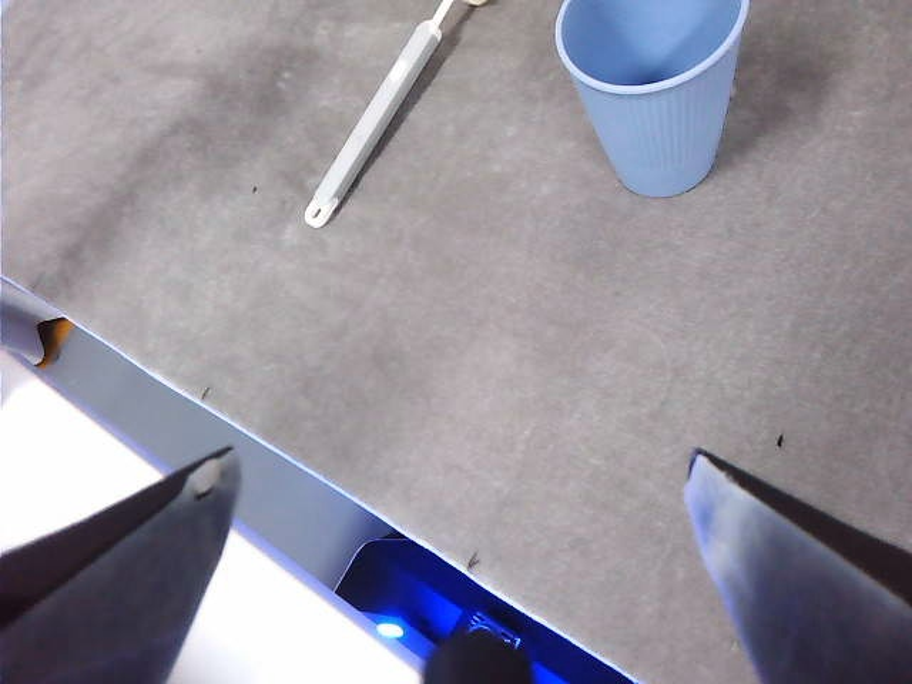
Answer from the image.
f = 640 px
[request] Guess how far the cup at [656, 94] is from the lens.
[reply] about 272 millimeters
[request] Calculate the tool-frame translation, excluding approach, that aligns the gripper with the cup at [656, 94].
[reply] right by 80 millimeters; up by 71 millimeters
